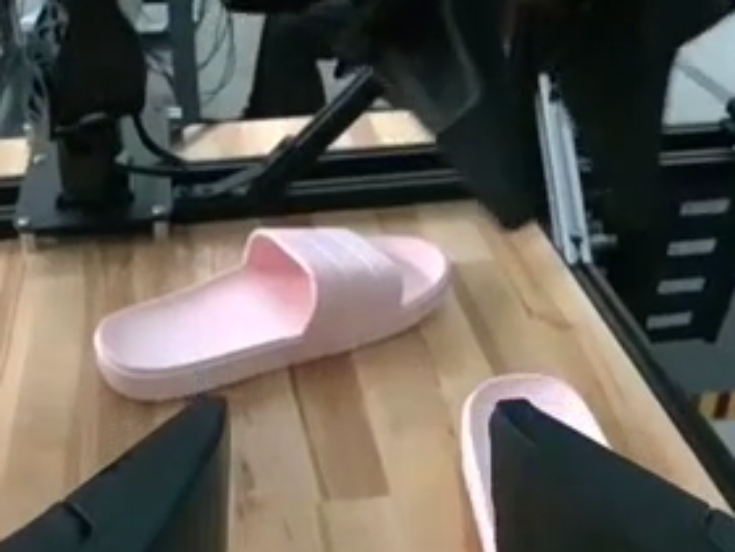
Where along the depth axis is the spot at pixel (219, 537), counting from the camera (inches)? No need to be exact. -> 4 in.
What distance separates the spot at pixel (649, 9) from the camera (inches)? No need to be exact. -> 9 in.
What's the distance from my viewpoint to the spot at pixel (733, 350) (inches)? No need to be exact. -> 77 in.
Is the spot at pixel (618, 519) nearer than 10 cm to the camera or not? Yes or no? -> Yes.
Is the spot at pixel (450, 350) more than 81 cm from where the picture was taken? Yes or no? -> No.
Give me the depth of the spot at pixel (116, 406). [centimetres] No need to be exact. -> 53 cm.
